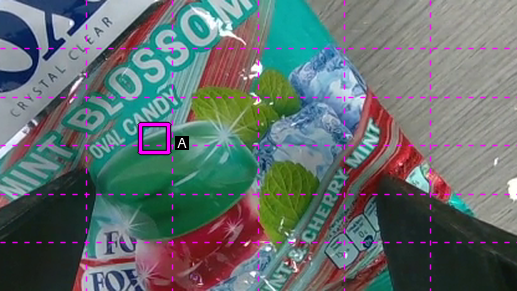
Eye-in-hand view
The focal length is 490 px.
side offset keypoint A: left 2 cm
